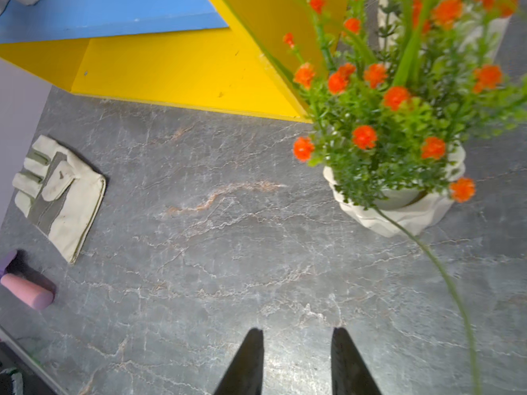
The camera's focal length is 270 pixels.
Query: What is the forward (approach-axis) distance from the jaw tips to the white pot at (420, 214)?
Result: 7.1 centimeters
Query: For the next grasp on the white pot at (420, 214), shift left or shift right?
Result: right
